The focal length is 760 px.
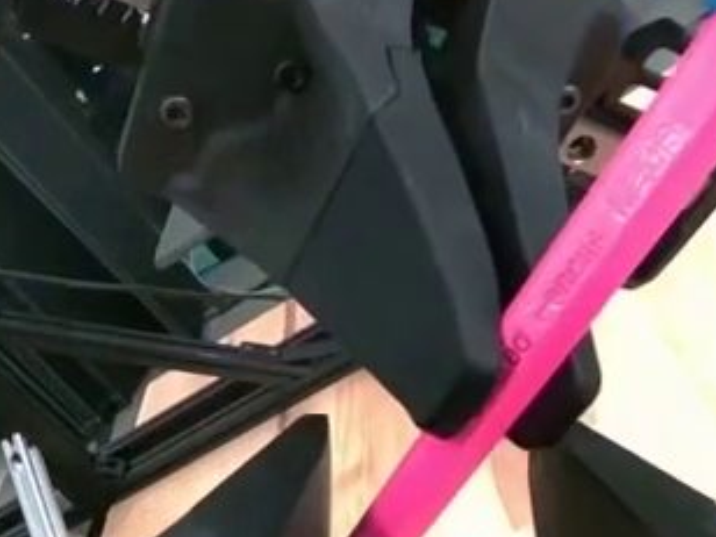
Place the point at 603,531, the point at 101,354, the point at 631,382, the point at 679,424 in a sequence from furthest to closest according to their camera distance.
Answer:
the point at 101,354 > the point at 631,382 > the point at 679,424 > the point at 603,531

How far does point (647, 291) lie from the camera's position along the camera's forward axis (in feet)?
1.581

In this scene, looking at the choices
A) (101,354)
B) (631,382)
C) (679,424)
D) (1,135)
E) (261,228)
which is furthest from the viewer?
(1,135)

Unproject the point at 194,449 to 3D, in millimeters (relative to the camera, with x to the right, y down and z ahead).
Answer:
(-142, 157, 642)

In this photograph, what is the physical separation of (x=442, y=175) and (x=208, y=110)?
1.85 inches

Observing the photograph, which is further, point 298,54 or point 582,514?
point 298,54

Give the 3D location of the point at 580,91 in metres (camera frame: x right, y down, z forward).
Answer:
(0.038, -0.030, 0.131)

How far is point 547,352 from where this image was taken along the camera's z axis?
7.9cm

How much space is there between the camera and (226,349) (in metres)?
0.602

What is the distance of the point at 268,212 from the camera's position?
0.107 meters

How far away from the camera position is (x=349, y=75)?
0.297 ft

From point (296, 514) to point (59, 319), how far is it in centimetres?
55.9

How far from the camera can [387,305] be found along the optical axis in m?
0.086

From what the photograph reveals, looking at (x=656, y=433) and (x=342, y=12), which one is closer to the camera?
(x=342, y=12)

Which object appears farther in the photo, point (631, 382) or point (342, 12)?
point (631, 382)

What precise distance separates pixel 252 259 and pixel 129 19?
0.160 ft

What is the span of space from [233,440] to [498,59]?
1.842ft

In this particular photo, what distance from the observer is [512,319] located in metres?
0.079

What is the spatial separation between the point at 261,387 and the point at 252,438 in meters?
0.044

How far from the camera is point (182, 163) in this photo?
0.397 feet

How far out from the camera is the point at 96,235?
299.4cm

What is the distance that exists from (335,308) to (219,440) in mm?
573

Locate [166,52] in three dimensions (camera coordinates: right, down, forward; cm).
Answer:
(-2.8, -3.1, 11.2)
